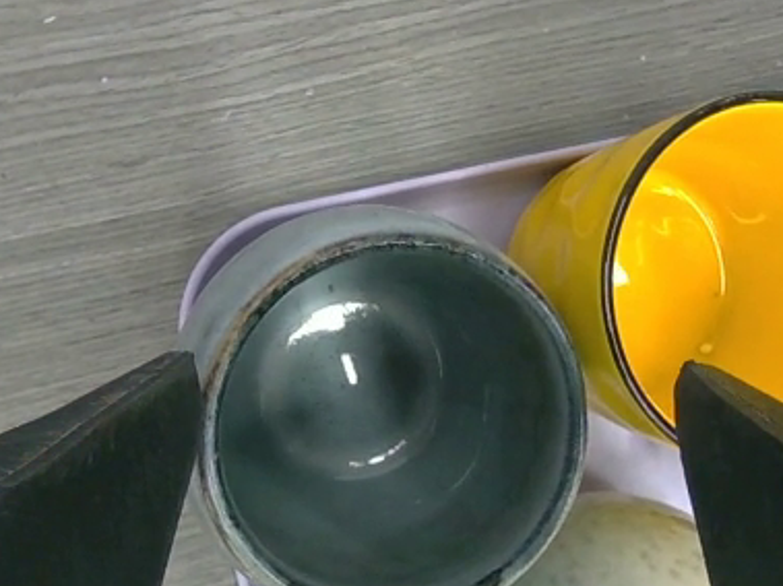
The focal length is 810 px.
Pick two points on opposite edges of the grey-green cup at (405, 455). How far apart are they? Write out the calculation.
True size ~ 7.9 cm
Edge pixels: (238, 565), (571, 347)
Size in pixels = sqrt((571 - 238)**2 + (565 - 347)**2) = 398 px
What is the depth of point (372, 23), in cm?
25.0
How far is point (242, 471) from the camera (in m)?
0.199
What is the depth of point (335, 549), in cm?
19.7
